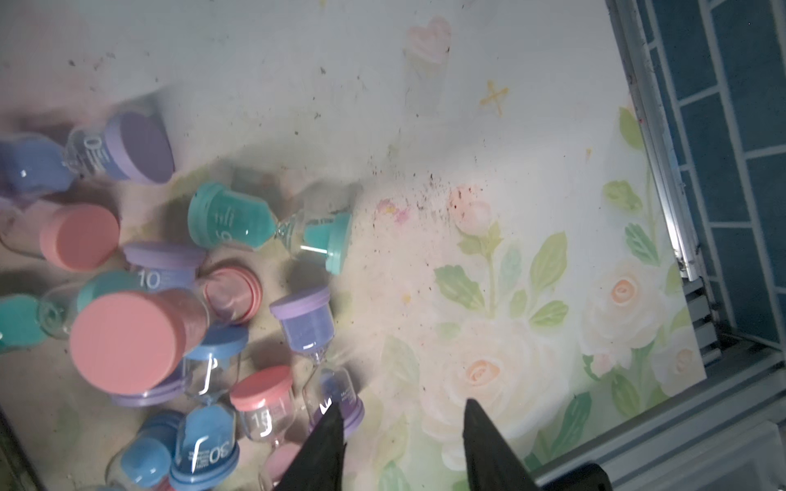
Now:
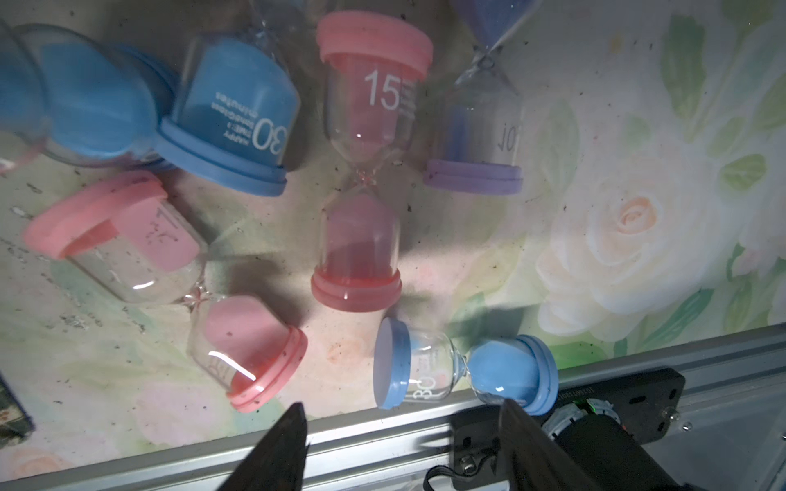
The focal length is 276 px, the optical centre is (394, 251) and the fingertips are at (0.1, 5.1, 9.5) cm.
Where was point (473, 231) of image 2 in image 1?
[367, 425]
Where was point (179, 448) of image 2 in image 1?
out of view
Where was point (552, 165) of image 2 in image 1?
[401, 370]
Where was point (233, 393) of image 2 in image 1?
out of view
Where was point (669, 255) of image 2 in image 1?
[528, 385]
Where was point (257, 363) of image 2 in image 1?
out of view
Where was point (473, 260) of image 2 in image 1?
[375, 443]
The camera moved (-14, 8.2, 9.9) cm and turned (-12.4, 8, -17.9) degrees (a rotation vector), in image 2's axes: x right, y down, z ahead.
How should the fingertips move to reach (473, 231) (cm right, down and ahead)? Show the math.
In image 1: (367, 425)
Lens distortion: small
Corrected for the turn = (367, 425) rotated by (12.4, -8, 17.9) degrees = (292, 335)
Shift in x = 292 - 473 = -181 px
Pixels from centre = 292 - 394 = -102 px
Depth = (focal length * move right - pixels from centre * move ahead) / shift = (276 * (-14) - (-102) * 9.9) / (-181) = (-3864 - (-1009.8)) / (-181) = -2854.2 / (-181) = 15.8 cm
Right of the camera = (x - centre x) * depth / focal length = (473 - 394) * 15.8 / 276 = 4.5 cm
Down from the camera = (y - centre y) * depth / focal length = (231 - 251) * 15.8 / 276 = -1.1 cm
From the fingertips = (right, down, depth) - fingertips = (4.5, -1.1, 15.8) - (0.1, 5.1, 9.5) = (4.4, -6.2, 6.3) cm
Is that point where the fingertips would close? no
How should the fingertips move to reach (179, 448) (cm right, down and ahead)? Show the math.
In image 1: out of view, so can't triangulate
Depth ≈ 17.4 cm
Right of the camera ≈ -13.7 cm
Down from the camera ≈ 11.6 cm
From the fingertips = (right, down, depth) - fingertips = (-13.7, 11.6, 17.4) - (0.1, 5.1, 9.5) = (-13.8, 6.5, 7.9) cm
Is that point where the fingertips would close? no
